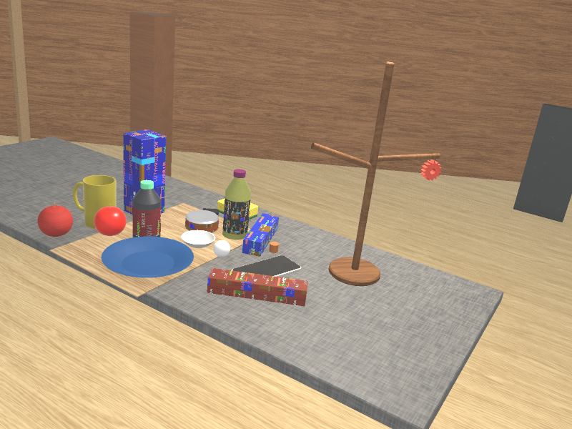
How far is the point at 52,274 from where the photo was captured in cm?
250.6

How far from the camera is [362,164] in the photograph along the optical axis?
118.3 centimetres

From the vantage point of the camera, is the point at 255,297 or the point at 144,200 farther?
the point at 144,200

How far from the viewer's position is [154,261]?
4.072 feet

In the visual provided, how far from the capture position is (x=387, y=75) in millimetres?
1118

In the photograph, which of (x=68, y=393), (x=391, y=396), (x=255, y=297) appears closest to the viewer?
(x=391, y=396)

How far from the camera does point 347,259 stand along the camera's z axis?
133.3cm

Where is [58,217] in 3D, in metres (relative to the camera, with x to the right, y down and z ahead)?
(-0.524, 0.007, 1.280)

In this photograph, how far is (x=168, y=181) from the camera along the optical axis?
1742 mm

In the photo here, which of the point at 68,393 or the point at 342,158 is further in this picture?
the point at 68,393

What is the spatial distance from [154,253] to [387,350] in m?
0.573

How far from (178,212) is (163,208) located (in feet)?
0.140

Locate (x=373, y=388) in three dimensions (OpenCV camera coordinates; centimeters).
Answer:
(14.7, 29.2, 92.9)

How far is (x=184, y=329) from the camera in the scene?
222.4 centimetres

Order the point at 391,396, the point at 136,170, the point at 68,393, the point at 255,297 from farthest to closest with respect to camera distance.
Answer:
the point at 68,393
the point at 136,170
the point at 255,297
the point at 391,396

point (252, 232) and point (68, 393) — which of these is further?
point (68, 393)

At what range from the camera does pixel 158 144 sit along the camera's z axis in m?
1.414

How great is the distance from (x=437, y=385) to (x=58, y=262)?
83.79 inches

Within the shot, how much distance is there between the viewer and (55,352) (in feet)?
6.590

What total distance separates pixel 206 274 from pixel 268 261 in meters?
0.152

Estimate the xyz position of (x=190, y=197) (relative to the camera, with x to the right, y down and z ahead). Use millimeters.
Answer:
(-281, -49, 1634)

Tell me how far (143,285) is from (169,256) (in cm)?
13.5

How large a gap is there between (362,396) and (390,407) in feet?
0.151
